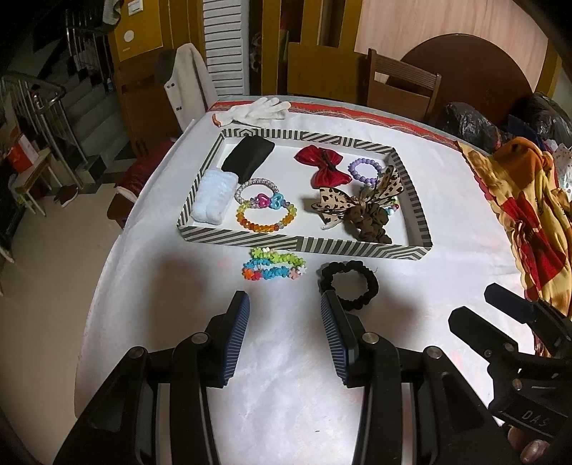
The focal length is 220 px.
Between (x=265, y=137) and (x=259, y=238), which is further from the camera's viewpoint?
(x=265, y=137)

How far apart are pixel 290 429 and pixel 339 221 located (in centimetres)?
26.7

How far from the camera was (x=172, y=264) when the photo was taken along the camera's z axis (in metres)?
0.254

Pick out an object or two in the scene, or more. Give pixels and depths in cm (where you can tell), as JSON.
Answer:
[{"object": "black scrunchie", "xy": [349, 284], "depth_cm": 25.3}, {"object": "white glove", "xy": [257, 109], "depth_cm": 46.5}, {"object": "striped tray", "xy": [279, 245], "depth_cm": 25.9}, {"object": "colourful flower bracelet", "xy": [274, 268]}, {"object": "patterned orange cloth", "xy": [526, 211]}]

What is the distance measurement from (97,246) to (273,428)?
1563mm

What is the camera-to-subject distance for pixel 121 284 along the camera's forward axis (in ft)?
0.759

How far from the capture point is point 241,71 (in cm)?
83.0

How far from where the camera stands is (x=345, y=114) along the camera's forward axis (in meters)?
0.501

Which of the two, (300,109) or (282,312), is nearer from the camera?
(282,312)

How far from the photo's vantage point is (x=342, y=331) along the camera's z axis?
83mm

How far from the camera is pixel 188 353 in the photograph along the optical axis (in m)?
0.066

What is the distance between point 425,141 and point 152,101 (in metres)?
1.096

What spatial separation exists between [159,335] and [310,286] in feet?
0.616

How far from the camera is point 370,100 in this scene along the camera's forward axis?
78.2 cm

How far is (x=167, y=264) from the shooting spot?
0.832 ft

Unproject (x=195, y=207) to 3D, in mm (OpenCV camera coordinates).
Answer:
(-119, -42, 265)

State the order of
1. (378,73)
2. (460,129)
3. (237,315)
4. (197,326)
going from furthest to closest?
(378,73) > (460,129) > (197,326) > (237,315)

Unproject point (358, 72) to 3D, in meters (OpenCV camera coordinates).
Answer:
(0.324, -0.754, 0.736)
